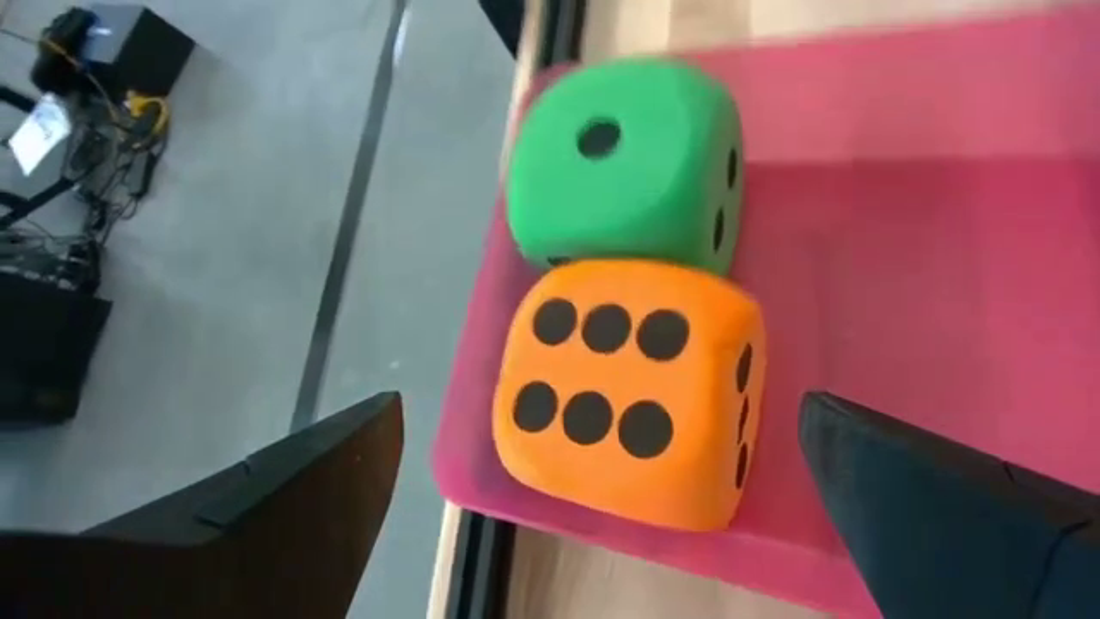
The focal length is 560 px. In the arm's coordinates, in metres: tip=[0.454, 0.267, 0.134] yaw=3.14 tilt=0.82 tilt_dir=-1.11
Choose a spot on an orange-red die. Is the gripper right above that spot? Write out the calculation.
Orange-red die: at (628, 387)
Going straight down, the gripper lands at: (681, 447)
Error right in the image: about -0.015 m
Error up in the image: about 0.019 m
Image right, in the arm's axes = (cos(yaw), sin(yaw)) = (cos(3.14), sin(3.14)) = (-1.000, 0.002)
Image up, in the arm's axes = (-sin(yaw), cos(yaw)) = (-0.002, -1.000)
Move = error right * image right + error up * image up = -0.015 * (-1.000, 0.002) + 0.019 * (-0.002, -1.000) = (0.015, -0.019) m
Goal = tip + move = (0.454, 0.267) + (0.015, -0.019) = (0.469, 0.248) m
Length of the move = sqrt(0.015^2 + (-0.019)^2) = 0.024 m
Lined up (within 0.02 m)? 0.024 >= 0.02, so no
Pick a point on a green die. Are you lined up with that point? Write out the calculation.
Green die: at (628, 164)
Going straight down, the gripper lands at: (681, 447)
Error right in the image: about -0.010 m
Error up in the image: about 0.097 m
Image right, in the arm's axes = (cos(yaw), sin(yaw)) = (cos(3.14), sin(3.14)) = (-1.000, 0.002)
Image up, in the arm's axes = (-sin(yaw), cos(yaw)) = (-0.002, -1.000)
Move = error right * image right + error up * image up = -0.010 * (-1.000, 0.002) + 0.097 * (-0.002, -1.000) = (0.010, -0.097) m
Goal = tip + move = (0.454, 0.267) + (0.010, -0.097) = (0.464, 0.170) m
Length of the move = sqrt(0.010^2 + (-0.097)^2) = 0.098 m
Lined up (within 0.02 m)? 0.098 >= 0.02, so no
